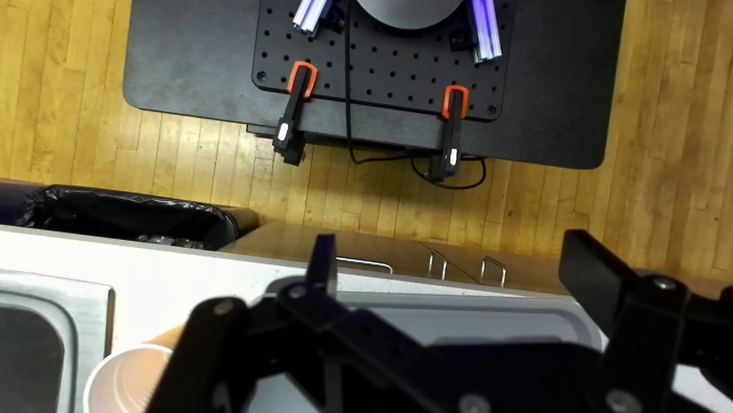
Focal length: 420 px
Is the surface at 588,70 located more distant from the camera compared to the surface at 296,168?

No

The surface at 19,359 — depth? Answer in mm. Answer in a sentence.

The camera sees the surface at 19,359 at a depth of 446 millimetres.

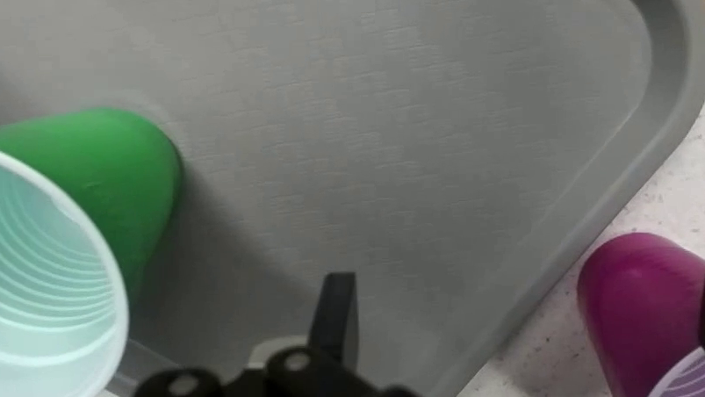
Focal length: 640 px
Is the surface at 636,391 located more distant from the camera compared to the surface at 536,119?

No

The surface at 509,361 — depth? Answer in mm. Answer in a sentence.

The camera sees the surface at 509,361 at a depth of 327 millimetres.

